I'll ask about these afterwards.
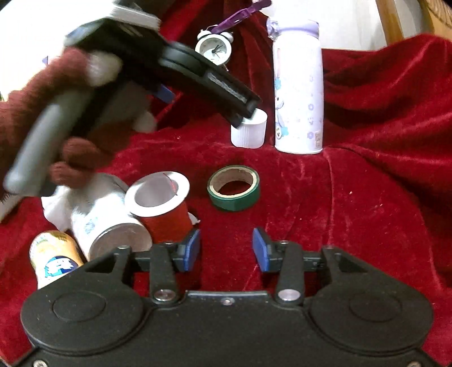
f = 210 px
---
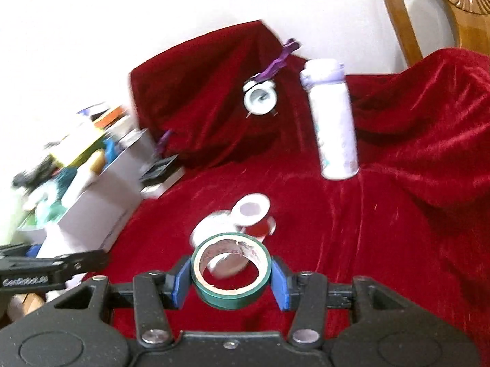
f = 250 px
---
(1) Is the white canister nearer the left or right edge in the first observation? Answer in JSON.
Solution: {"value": "right"}
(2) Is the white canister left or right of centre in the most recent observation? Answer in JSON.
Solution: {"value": "right"}
